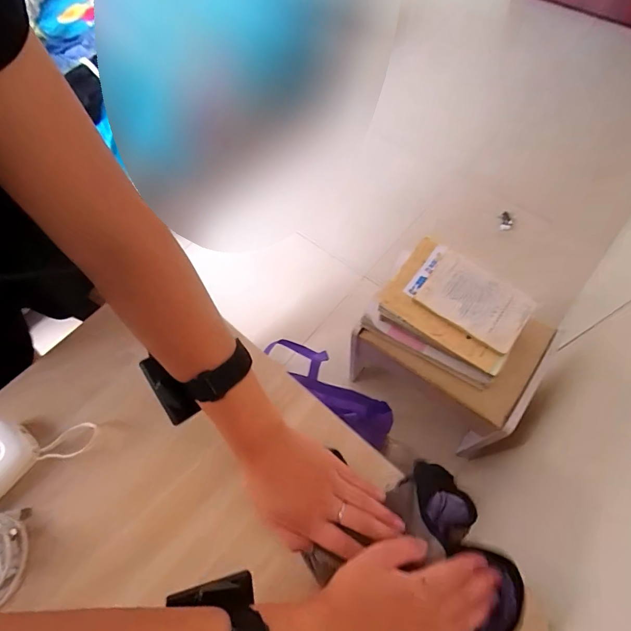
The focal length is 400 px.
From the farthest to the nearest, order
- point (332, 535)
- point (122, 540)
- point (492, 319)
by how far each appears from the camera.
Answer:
point (492, 319) → point (122, 540) → point (332, 535)

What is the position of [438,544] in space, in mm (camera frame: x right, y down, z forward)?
(115, 215, 375)

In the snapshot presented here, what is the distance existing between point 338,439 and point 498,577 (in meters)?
0.19

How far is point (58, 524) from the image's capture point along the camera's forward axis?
0.42 meters

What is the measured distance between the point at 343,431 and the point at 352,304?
99.9 cm

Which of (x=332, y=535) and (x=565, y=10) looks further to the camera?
(x=565, y=10)

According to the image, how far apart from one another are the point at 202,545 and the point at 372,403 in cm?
47.7

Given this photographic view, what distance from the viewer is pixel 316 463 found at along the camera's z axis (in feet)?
1.29

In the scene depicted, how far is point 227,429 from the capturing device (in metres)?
0.37

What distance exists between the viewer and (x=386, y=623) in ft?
1.06

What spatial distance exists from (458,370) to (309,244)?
0.85 m

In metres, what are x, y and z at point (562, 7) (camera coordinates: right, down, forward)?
(1.007, -1.258, 1.635)

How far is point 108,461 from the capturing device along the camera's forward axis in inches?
17.79

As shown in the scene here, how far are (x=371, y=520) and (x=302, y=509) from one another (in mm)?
69

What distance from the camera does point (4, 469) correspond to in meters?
0.43

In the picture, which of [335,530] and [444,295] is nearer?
[335,530]

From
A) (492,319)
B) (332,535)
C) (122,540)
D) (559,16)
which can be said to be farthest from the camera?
(559,16)

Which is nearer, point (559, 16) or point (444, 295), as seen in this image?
point (444, 295)

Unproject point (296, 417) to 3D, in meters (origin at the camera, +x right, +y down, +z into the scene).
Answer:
(-0.021, 0.112, 0.442)

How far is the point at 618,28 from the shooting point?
5.267ft

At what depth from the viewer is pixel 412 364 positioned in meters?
0.88

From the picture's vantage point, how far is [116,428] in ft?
1.51

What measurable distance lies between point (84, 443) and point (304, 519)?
25.8 centimetres
